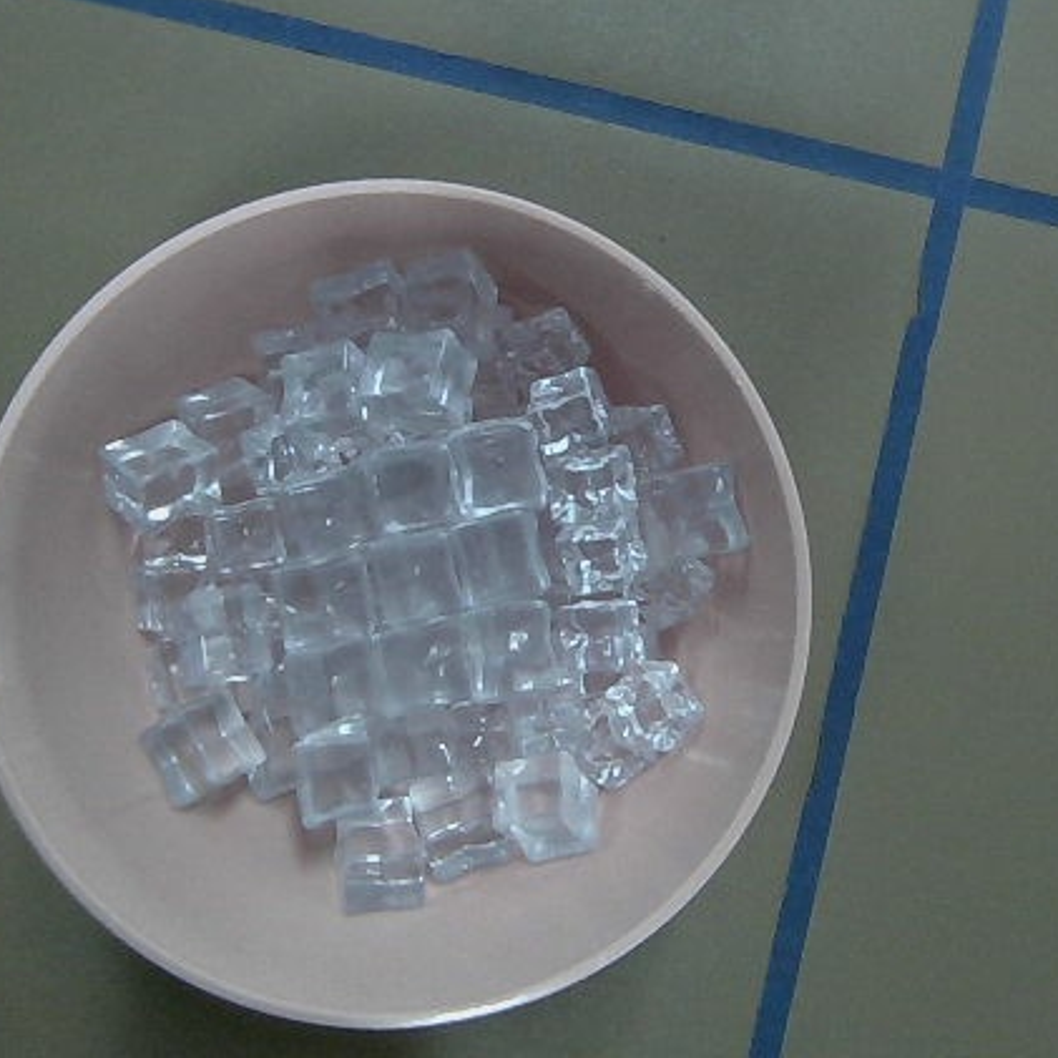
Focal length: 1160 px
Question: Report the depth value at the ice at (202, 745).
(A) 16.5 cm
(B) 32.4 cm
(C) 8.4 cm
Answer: (B) 32.4 cm

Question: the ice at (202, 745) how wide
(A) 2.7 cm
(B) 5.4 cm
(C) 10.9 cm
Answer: (A) 2.7 cm

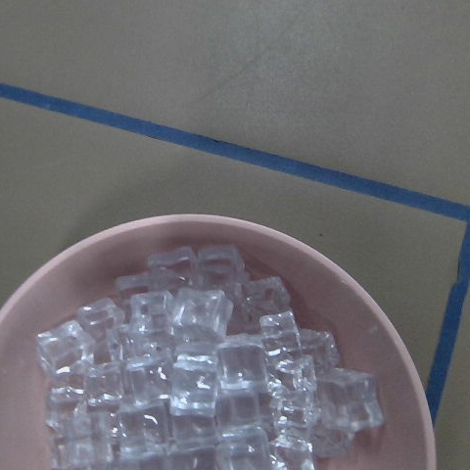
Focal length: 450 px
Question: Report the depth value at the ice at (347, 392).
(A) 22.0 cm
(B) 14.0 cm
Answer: (A) 22.0 cm

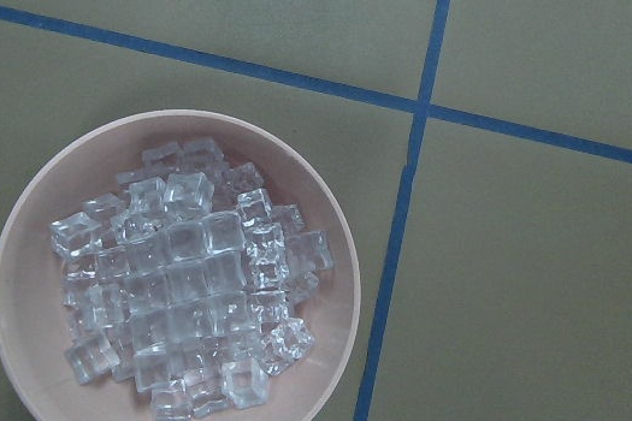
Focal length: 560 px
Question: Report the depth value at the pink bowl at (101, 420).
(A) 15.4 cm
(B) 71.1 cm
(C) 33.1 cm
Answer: (C) 33.1 cm

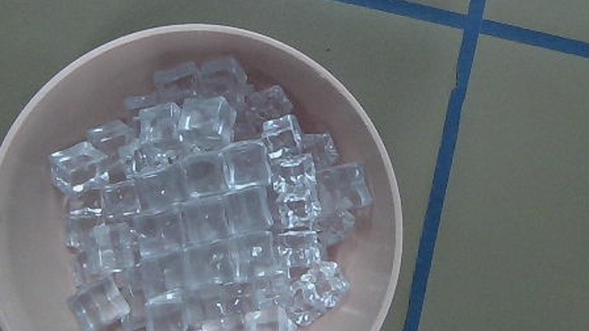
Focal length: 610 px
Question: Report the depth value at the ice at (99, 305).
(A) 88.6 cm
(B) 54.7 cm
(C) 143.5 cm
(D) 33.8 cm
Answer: (D) 33.8 cm

